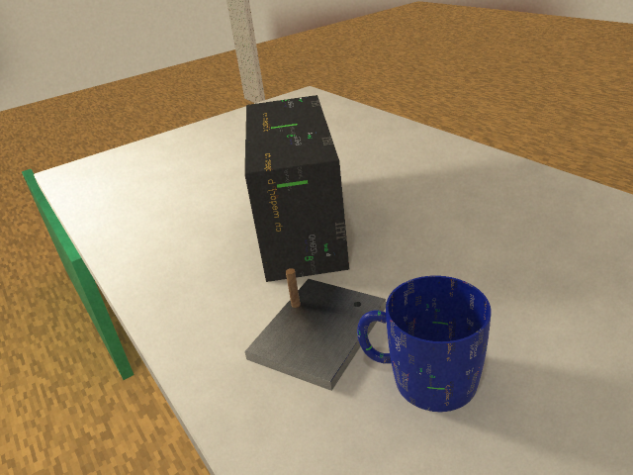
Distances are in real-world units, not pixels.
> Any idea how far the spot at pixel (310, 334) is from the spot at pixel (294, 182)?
Around 17.3 centimeters
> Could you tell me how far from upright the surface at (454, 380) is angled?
Around 4 deg
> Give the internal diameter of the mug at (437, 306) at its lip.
Around 8.6 centimeters
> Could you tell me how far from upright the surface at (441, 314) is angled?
Around 3 deg
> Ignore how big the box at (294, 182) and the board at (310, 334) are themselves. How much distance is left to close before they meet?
Around 2.1 centimeters
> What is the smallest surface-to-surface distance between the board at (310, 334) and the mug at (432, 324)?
Around 2.6 centimeters
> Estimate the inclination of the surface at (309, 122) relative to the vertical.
Around 90 deg
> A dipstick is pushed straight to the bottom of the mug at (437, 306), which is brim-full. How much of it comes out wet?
Around 8.7 centimeters
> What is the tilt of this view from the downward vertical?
Around 57 deg
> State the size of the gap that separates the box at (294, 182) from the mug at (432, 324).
Around 15.9 centimeters
